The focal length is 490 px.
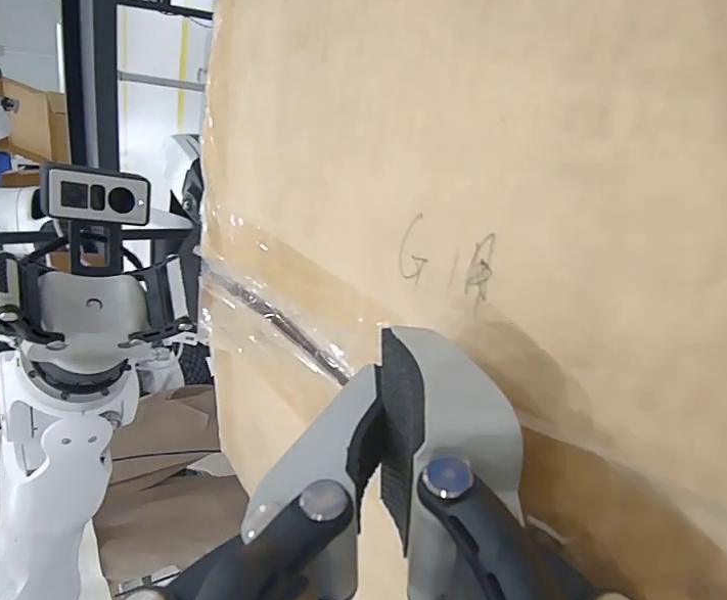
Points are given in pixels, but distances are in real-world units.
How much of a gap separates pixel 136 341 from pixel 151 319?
0.062ft

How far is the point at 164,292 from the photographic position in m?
0.311

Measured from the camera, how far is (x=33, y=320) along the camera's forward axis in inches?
11.04

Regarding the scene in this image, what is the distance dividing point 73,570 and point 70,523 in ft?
0.323

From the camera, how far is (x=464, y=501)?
7.6 cm

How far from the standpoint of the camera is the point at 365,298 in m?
0.162

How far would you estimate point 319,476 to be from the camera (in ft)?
0.287

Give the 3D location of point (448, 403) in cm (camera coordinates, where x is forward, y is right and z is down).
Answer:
(9.2, 1.6, 2.0)

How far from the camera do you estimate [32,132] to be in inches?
61.26

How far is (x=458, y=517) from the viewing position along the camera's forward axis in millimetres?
75

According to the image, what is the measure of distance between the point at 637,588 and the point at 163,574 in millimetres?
921

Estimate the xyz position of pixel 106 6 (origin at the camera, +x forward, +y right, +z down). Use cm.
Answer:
(57.5, -28.6, -32.4)

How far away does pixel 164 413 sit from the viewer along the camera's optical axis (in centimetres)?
90.0

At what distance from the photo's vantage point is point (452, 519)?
7.5 cm

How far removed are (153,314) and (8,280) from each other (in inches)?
2.95

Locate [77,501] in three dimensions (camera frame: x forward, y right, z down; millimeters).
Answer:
(439, -252, 178)
